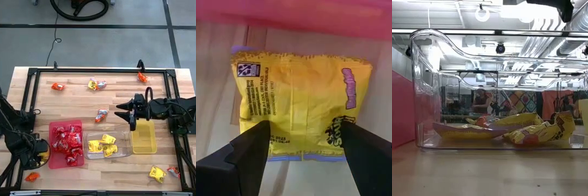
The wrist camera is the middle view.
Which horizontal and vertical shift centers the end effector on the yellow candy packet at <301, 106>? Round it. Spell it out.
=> Left: zero centimetres / up: two centimetres
